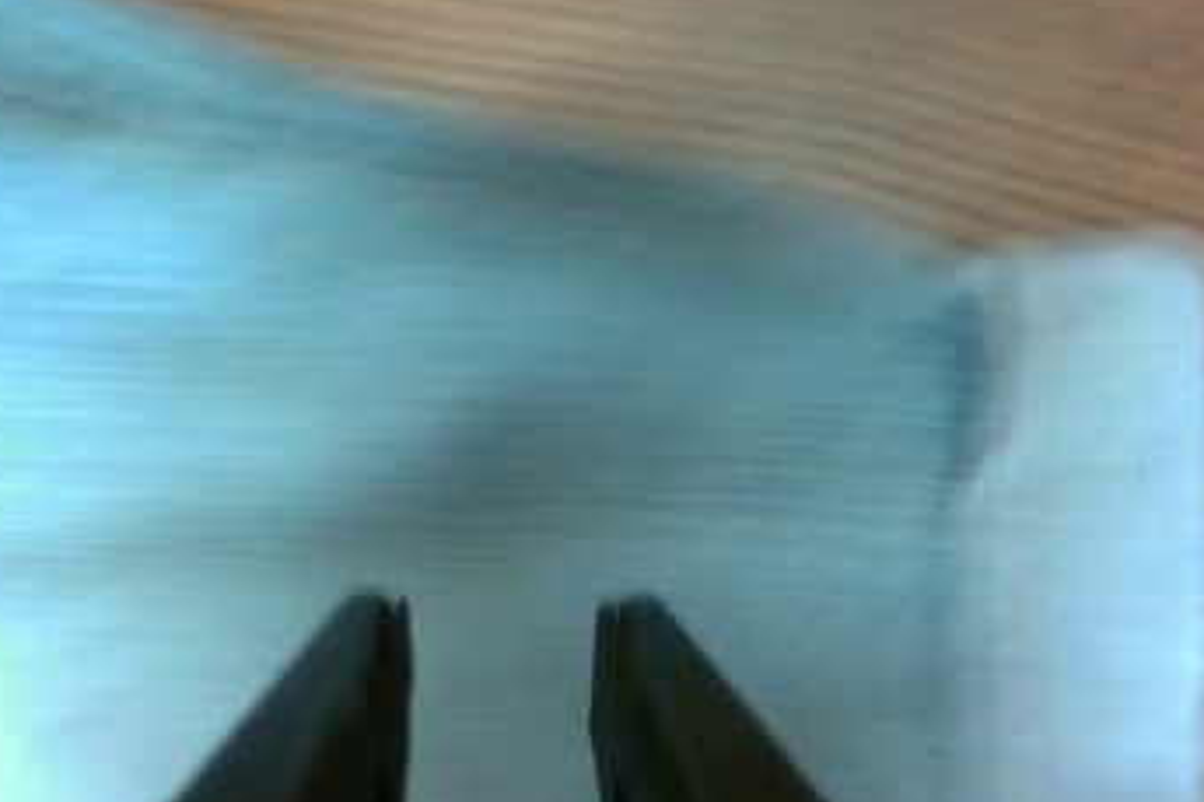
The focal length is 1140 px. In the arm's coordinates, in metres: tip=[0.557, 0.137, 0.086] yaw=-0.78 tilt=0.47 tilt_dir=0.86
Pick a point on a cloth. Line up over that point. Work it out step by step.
Cloth: pixel (85, 386)
Going straight down, the gripper lands at: (520, 475)
Error right in the image ≈ -0.073 m
Error up in the image ≈ 0.014 m
Image right, in the arm's axes = (cos(yaw), sin(yaw)) = (cos(-0.78), sin(-0.78)) = (0.711, -0.703)
Image up, in the arm's axes = (-sin(yaw), cos(yaw)) = (0.703, 0.711)
Move = error right × image right + error up × image up = -0.073 × (0.711, -0.703) + 0.014 × (0.703, 0.711) = (-0.042, 0.061) m
Target = tip + move = (0.557, 0.137) + (-0.042, 0.061) = (0.515, 0.198) m
Length of the move = √((-0.042)² + 0.061²) = 0.074 m
Lined up before the move (within 0.02 m)? 0.074 ≥ 0.02, so no
